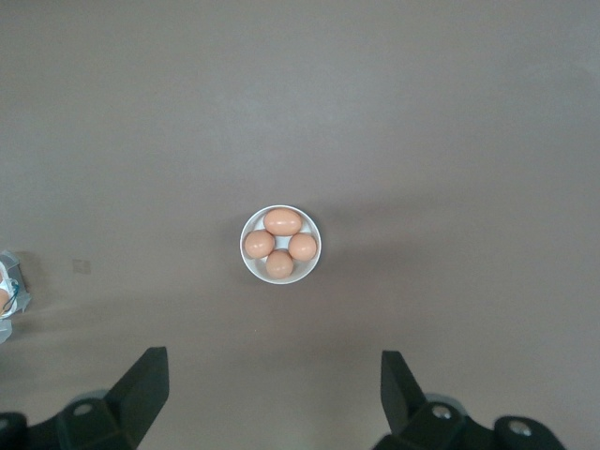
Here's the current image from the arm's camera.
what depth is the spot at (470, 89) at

53.1 centimetres.

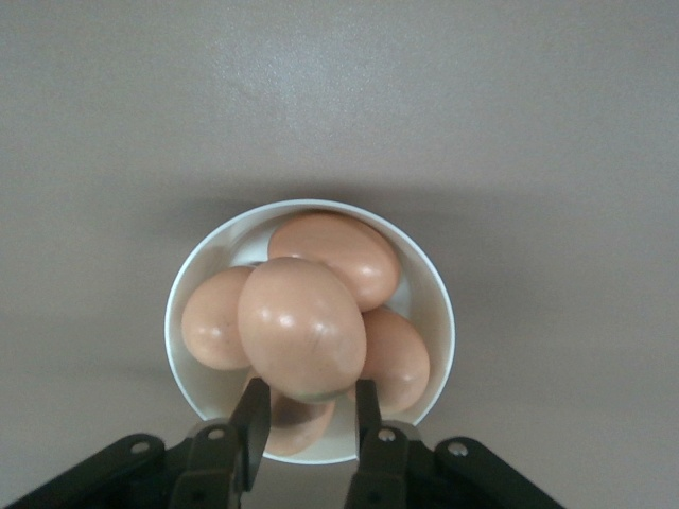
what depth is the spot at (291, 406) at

15.8 centimetres.

